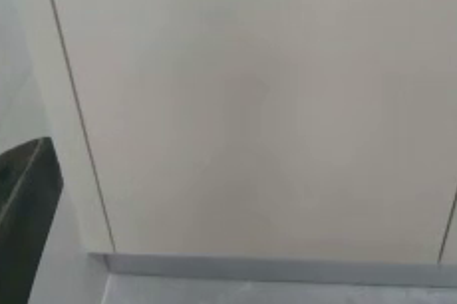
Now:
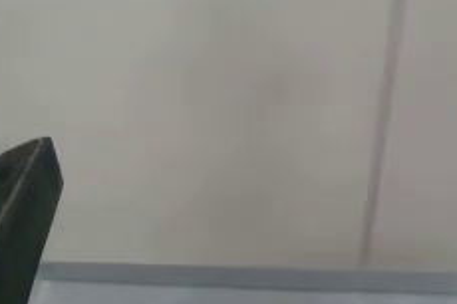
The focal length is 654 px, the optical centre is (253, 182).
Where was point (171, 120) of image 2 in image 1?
[269, 114]
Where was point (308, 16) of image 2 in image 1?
[421, 12]
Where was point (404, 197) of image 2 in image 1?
out of view
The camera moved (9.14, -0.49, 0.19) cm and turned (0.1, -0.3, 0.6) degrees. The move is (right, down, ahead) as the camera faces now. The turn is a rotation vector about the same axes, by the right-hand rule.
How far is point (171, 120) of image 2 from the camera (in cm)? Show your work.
In image 1: (269, 114)
Lens distortion: small
Without the rotation = (269, 114) rotated by (-0.1, 0.3, -0.6) degrees = (272, 115)
Disparity in x = 272 - 171 = 101 px
Pixels from centre = 272 - 253 = 19 px
Depth = (focal length · move right - pixels from centre · move ahead) / disparity = (654 · 9.14 - 19 · 0.19) / 101 = (5977.56 - 3.61) / 101 = 5973.95 / 101 = 59.1 cm
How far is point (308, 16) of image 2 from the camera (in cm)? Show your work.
In image 1: (421, 12)
Lens distortion: small
Without the rotation = (421, 12) rotated by (-0.1, 0.3, -0.6) degrees = (423, 11)
Disparity in x = 423 - 308 = 115 px
Pixels from centre = 423 - 253 = 170 px
Depth = (focal length · move right - pixels from centre · move ahead) / disparity = (654 · 9.14 - 170 · 0.19) / 115 = (5977.56 - 32.3) / 115 = 5945.26 / 115 = 51.7 cm
